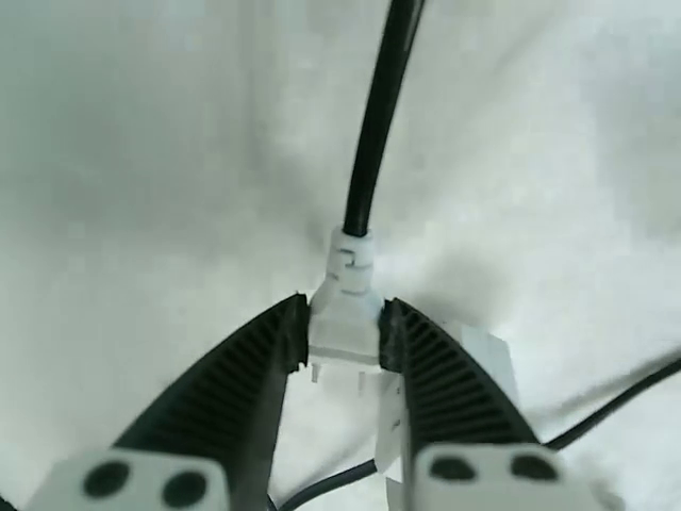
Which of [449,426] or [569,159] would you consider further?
[569,159]

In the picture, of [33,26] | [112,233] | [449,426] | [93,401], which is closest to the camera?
[449,426]

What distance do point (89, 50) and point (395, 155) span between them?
81 millimetres

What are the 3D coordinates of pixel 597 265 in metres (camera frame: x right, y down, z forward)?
(0.073, 0.003, 0.142)

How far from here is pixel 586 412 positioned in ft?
0.550

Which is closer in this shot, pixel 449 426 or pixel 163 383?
pixel 449 426

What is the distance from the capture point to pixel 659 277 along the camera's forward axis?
0.143m

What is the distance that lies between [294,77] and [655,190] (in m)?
0.102

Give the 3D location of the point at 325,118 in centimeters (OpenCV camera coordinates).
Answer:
(-0.7, -3.6, 12.5)

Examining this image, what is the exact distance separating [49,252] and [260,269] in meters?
0.063

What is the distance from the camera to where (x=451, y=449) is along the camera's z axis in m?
0.078

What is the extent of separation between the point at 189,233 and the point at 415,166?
0.222 feet

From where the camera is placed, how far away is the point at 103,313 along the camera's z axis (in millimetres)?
154

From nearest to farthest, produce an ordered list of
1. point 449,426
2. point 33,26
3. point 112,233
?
point 449,426 < point 33,26 < point 112,233

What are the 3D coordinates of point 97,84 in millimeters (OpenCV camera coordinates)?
(-64, -44, 122)

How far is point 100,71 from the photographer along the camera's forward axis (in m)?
0.121

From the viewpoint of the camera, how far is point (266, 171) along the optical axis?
132 millimetres

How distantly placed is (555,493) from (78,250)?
0.138 meters

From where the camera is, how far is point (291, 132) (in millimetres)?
127

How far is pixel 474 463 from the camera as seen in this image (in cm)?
7.4

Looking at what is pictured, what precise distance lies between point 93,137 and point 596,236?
14.2 centimetres

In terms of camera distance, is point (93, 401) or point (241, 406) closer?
point (241, 406)

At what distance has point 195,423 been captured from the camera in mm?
87
